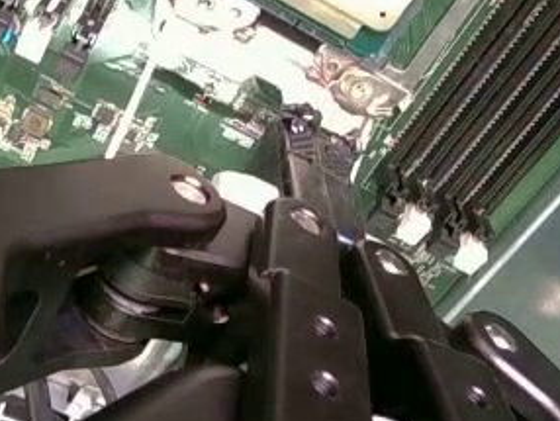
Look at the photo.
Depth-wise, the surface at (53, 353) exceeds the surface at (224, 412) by 2.2 centimeters.
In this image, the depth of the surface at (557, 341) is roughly 20.5 centimeters.
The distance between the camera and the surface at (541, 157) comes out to 22.7 centimeters.
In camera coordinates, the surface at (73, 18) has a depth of 19.8 centimeters.
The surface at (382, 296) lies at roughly 12.0 centimeters from the camera.
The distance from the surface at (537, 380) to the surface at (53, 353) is 7.1 centimeters.
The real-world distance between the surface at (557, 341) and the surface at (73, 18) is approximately 15.1 centimeters.
